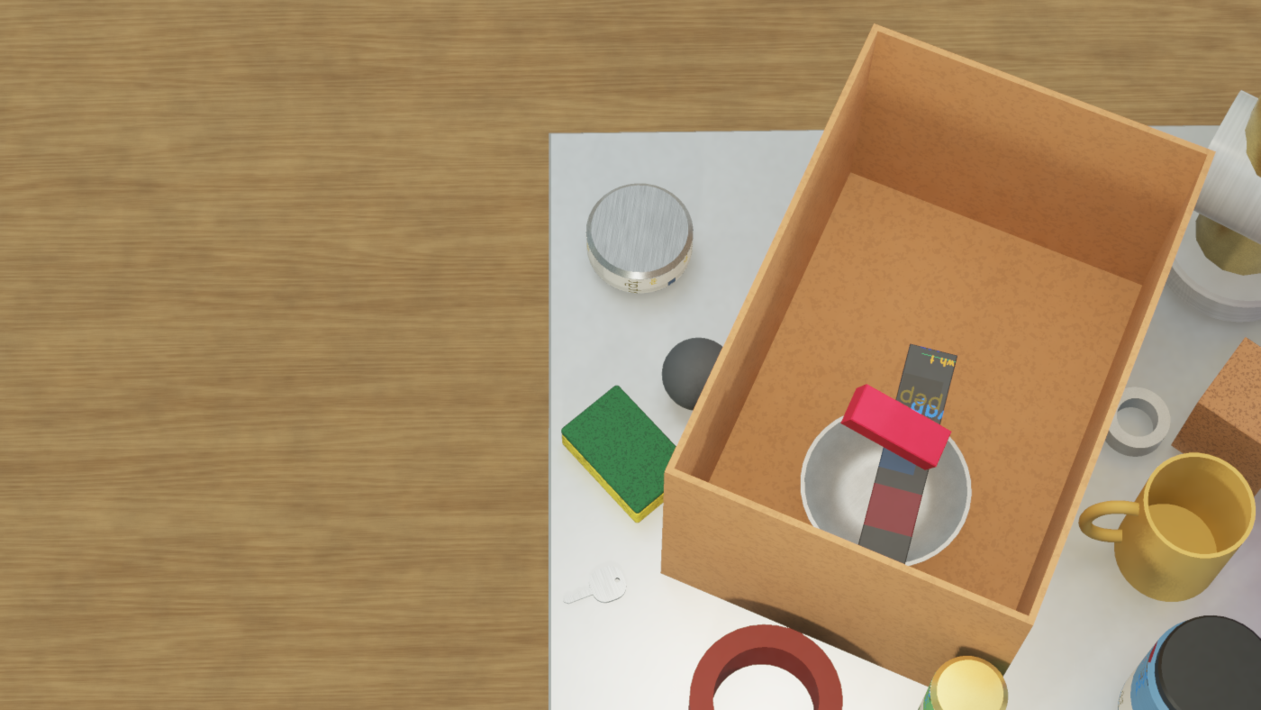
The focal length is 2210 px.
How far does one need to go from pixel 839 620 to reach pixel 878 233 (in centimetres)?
35.1

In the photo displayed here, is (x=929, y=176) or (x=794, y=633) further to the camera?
(x=929, y=176)

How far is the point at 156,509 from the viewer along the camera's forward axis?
2438 millimetres

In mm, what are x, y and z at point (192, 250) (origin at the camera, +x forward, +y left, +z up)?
(2564, 507, 121)

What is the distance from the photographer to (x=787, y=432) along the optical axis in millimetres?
1717

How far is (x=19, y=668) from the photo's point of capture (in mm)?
2367

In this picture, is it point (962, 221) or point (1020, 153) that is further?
point (962, 221)

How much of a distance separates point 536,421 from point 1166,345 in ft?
2.97

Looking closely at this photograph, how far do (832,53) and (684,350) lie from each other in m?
1.06

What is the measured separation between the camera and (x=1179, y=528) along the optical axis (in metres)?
1.69

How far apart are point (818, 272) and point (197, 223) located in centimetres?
104.2

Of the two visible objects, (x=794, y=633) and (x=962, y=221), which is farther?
(x=962, y=221)

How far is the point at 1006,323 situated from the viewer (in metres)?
1.75

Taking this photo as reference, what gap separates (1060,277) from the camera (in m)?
1.77

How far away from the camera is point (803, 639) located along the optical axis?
1605 millimetres

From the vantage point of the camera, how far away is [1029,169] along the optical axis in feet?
5.53

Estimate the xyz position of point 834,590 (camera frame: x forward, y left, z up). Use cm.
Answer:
(153.8, -14.2, -16.4)
